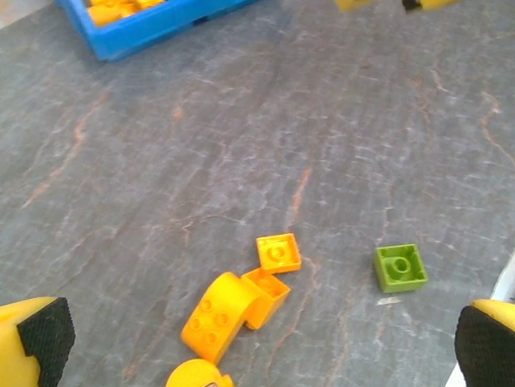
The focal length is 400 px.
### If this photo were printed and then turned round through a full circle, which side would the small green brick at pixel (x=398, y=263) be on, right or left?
right

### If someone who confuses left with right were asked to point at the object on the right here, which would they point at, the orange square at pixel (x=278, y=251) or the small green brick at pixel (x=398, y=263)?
the orange square

